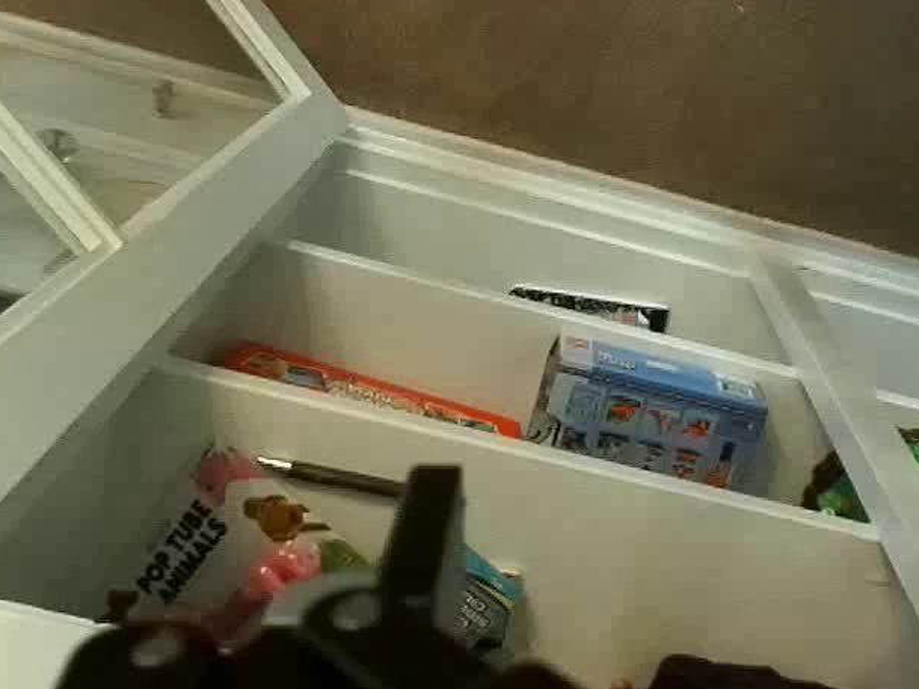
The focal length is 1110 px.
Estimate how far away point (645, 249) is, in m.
1.26
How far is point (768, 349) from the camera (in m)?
1.31
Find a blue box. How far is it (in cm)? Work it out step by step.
Position in the image: (642, 410)
Opposite edges: (541, 384), (759, 439)
Size in pixels = sqrt((759 - 541)^2 + (439 - 384)^2) = 225 px
Real size ≈ 19.8 cm
Depth = focal length * real size / size in pixels = 1110 * 19.8 / 225 = 97.7 cm
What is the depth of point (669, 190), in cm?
134.5
